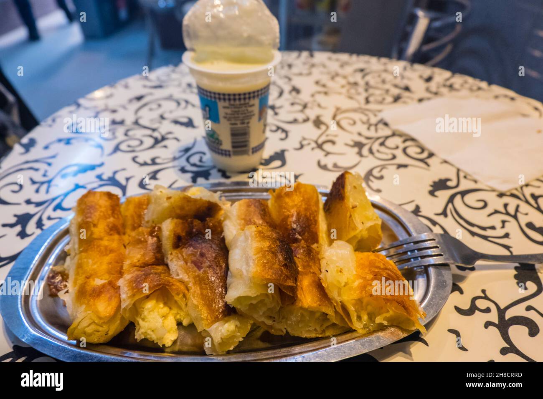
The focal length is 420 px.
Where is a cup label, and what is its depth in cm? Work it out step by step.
Location: (234, 121)
Edges: (199, 86), (254, 153)
Span in the image = √((254 − 199)² + (153 − 86)²) = 87 px
Physical span ≈ 7.5 cm
Distance = focal length × physical span ÷ span in the image = 420 × 7.5 ÷ 87 = 36.2 cm
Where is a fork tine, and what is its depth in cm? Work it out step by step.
Location: (410, 248)
Edges: (381, 253), (437, 243)
Span in the image = √((437 − 381)² + (253 − 243)²) = 57 px
Physical span ≈ 4.0 cm
Distance = focal length × physical span ÷ span in the image = 420 × 4.0 ÷ 57 = 29.5 cm
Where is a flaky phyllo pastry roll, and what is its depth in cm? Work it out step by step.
Location: (199, 261)
Edges: (178, 191), (227, 349)
Span in the image = √((227 − 178)² + (349 − 191)²) = 165 px
Physical span ≈ 10.4 cm
Distance = focal length × physical span ÷ span in the image = 420 × 10.4 ÷ 165 = 26.5 cm
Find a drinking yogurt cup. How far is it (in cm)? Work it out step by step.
Location: (233, 109)
Edges: (228, 61), (240, 171)
Span in the image = √((240 − 228)² + (171 − 61)²) = 111 px
Physical span ≈ 9.2 cm
Distance = focal length × physical span ÷ span in the image = 420 × 9.2 ÷ 111 = 34.8 cm
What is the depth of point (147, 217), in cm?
29.2
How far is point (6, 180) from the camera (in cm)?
39.4
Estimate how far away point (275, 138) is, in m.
0.46
